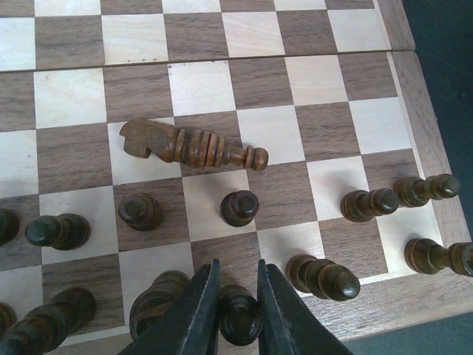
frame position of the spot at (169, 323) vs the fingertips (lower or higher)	lower
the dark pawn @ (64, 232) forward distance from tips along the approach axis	13 mm
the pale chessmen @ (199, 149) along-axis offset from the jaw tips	43 mm
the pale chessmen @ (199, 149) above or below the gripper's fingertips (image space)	above
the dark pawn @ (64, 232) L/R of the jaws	left
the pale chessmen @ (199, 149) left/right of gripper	left
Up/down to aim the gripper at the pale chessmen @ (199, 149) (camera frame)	up
